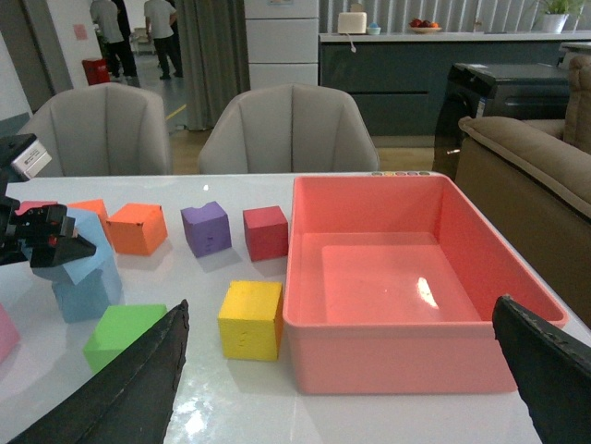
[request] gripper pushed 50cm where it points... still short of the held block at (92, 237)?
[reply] nope
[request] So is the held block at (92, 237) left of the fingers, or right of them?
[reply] It's left for the held block at (92, 237).
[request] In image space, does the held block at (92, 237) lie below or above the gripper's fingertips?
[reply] In the photo, the held block at (92, 237) is above the gripper's fingertips.
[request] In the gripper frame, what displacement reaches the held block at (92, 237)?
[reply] The gripper should go 24.1cm to the left, 15.0cm down and 27.8cm forward.
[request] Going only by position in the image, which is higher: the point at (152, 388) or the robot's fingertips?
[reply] In the image, the robot's fingertips appear higher than the point at (152, 388).
